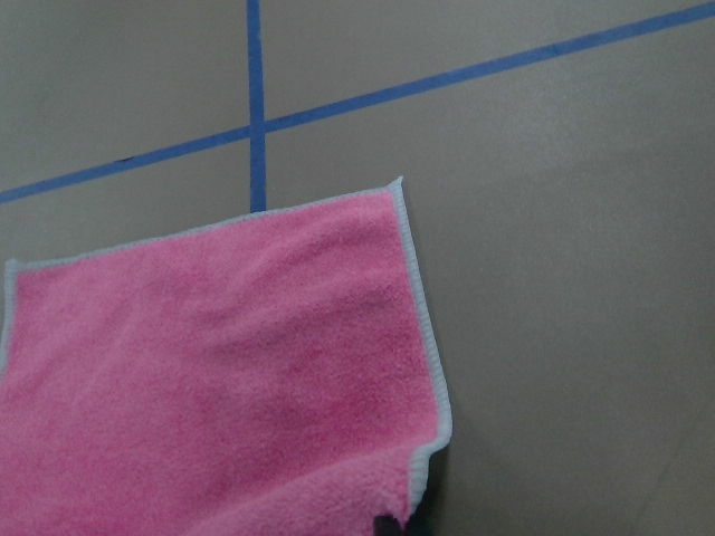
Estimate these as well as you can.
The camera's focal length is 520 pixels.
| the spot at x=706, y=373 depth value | 21.2 centimetres |
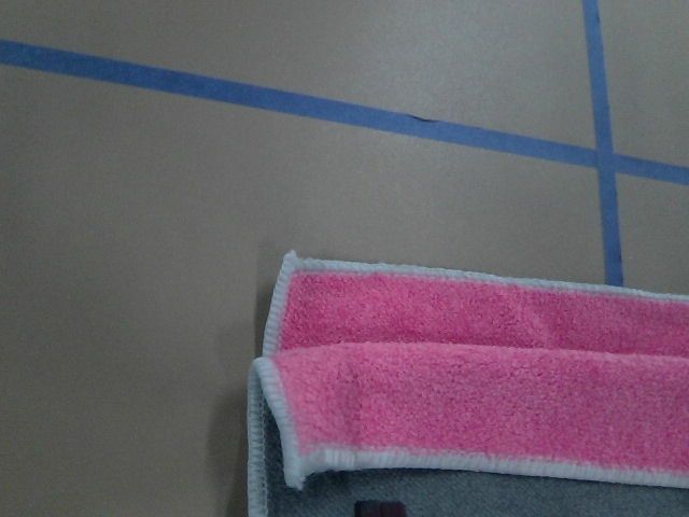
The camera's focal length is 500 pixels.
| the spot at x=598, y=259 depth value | 23.3 centimetres |
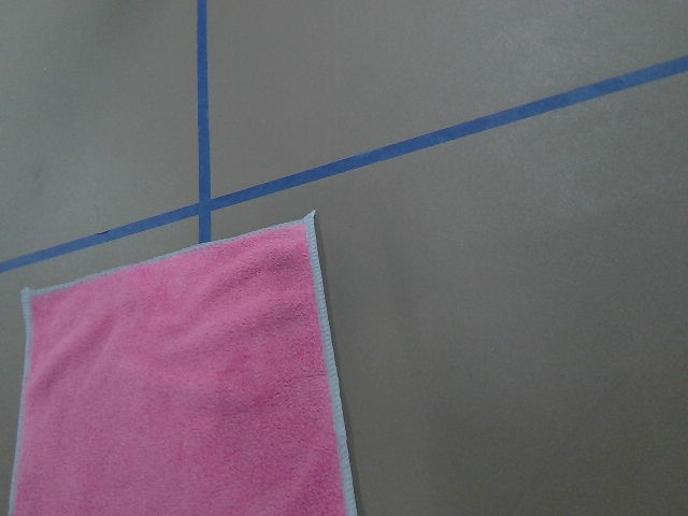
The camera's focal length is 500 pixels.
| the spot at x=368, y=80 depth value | 35.9 centimetres |
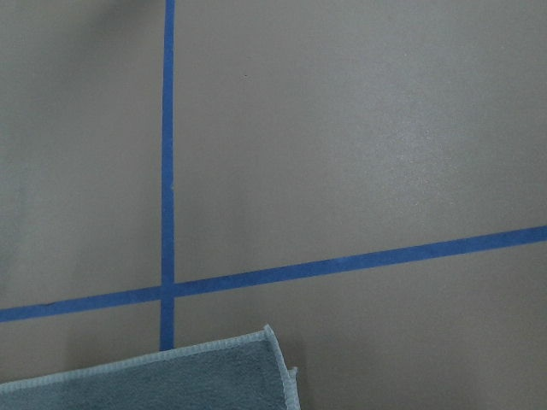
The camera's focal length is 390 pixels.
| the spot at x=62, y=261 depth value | 30.9 centimetres |
